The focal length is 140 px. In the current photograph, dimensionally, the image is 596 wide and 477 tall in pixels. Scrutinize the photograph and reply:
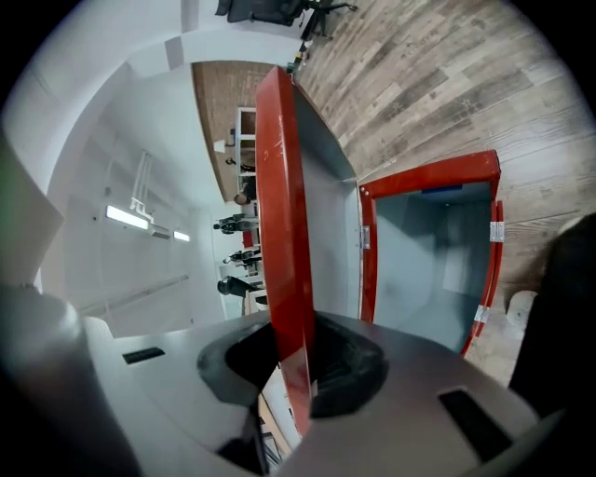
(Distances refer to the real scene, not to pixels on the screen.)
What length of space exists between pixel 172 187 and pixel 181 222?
1.55m

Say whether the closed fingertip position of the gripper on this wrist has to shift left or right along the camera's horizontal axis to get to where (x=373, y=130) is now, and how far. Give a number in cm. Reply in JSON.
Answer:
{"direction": "right", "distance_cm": 44.3}

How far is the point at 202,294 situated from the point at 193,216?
3.39 meters

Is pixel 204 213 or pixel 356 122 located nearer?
pixel 356 122

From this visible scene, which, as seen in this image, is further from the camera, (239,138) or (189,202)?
(189,202)

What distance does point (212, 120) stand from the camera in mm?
1898

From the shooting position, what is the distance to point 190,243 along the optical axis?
5.14m

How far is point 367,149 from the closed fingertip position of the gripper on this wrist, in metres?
0.94

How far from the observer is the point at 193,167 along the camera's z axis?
9.400 ft

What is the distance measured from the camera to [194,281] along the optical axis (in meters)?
5.10

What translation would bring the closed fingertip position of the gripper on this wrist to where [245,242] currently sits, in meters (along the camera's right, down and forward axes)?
(-2.147, 0.002, 5.508)

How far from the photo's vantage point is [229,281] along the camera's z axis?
4.994 ft

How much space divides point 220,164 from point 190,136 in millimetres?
1234

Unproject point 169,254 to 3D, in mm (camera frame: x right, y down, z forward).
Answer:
(-4352, 455, 3776)

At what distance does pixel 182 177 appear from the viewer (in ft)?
10.09

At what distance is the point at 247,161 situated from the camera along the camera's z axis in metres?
3.44

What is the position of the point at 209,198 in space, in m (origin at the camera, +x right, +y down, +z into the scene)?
(-3.388, -1.630, 4.758)

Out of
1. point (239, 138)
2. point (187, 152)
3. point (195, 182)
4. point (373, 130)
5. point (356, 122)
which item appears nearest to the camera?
point (373, 130)

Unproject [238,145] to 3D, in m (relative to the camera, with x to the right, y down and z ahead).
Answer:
(-0.951, -1.553, 1.930)

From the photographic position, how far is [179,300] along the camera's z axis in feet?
12.77

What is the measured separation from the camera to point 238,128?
1.76m

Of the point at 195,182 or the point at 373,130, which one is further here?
the point at 195,182

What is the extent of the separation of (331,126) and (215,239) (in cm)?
602.8

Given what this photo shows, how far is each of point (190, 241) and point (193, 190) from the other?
2373 mm

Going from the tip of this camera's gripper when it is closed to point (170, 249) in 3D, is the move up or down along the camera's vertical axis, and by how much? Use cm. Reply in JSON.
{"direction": "down", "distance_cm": 21.9}

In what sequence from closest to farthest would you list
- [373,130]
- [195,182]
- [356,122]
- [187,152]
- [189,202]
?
[373,130] < [356,122] < [187,152] < [195,182] < [189,202]

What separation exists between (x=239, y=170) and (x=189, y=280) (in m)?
5.24
